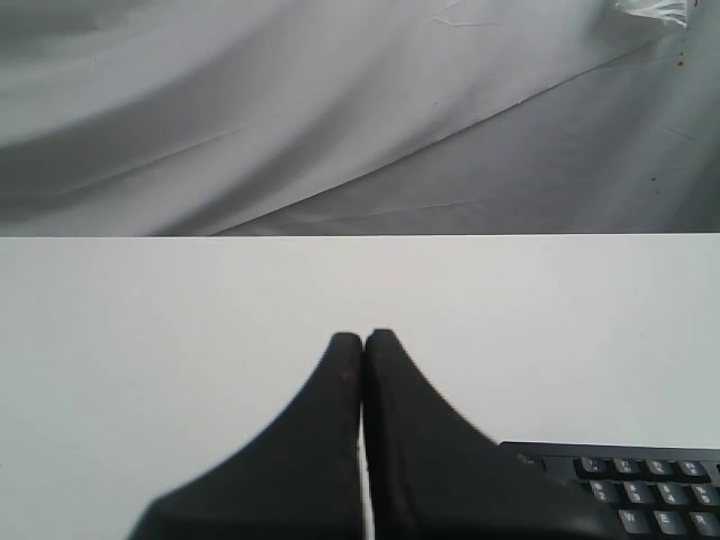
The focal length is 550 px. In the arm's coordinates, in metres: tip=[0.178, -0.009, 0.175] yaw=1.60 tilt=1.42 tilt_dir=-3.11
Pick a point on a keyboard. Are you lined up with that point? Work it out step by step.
Keyboard: pixel (642, 495)
Going straight down, the gripper lands: below the image
Gap right in the image ≈ 0.152 m
Gap up in the image ≈ 0.105 m
Image right, in the arm's axes = (cos(yaw), sin(yaw)) = (cos(1.60), sin(1.60)) = (-0.029, 1.000)
Image up, in the arm's axes = (-sin(yaw), cos(yaw)) = (-1.000, -0.029)
Move = gap right × image right + gap up × image up = 0.152 × (-0.029, 1.000) + 0.105 × (-1.000, -0.029) = (-0.109, 0.149) m
New position = tip + move = (0.178, -0.009) + (-0.109, 0.149) = (0.069, 0.140) m
Length of the move = √((-0.109)² + 0.149²) = 0.185 m
Lined up (within 0.02 m)? 0.185 ≥ 0.02, so no
